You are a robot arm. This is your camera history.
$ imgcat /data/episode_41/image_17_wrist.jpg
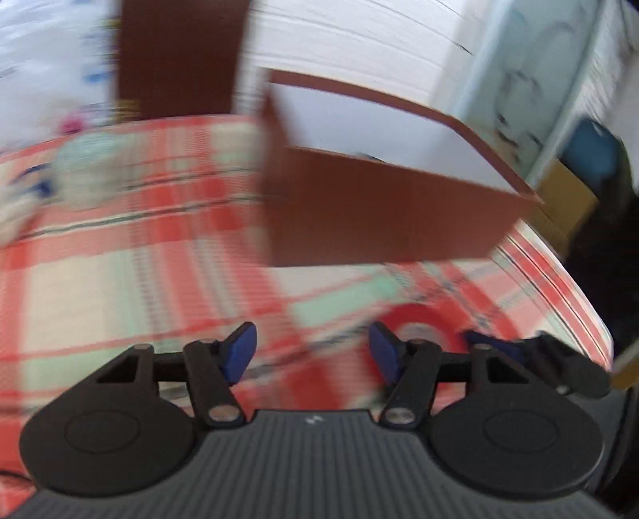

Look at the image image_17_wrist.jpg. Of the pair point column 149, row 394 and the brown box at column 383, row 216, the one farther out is the brown box at column 383, row 216.
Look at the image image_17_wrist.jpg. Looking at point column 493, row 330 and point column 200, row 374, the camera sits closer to point column 200, row 374.
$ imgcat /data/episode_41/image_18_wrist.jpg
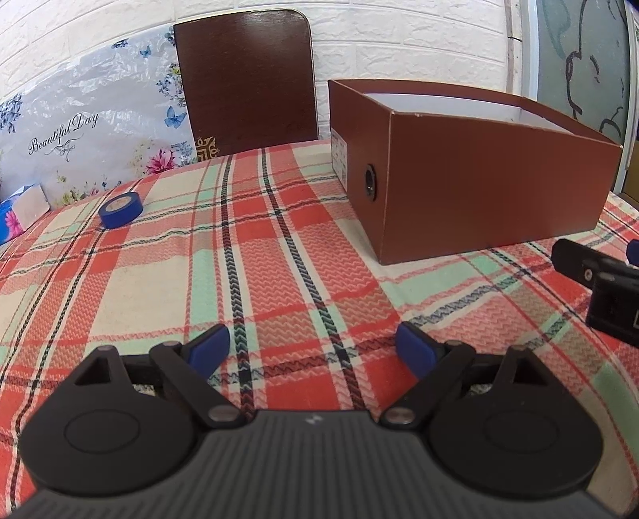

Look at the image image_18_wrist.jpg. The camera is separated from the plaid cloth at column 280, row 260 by 8.6 inches.
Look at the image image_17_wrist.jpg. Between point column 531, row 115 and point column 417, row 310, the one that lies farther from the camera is point column 531, row 115.
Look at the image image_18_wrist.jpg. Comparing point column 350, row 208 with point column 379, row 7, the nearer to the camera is point column 350, row 208.
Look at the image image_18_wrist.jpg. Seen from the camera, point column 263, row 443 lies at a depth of 2.0 inches.
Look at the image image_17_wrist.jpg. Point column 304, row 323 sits 8.0 inches from the camera.
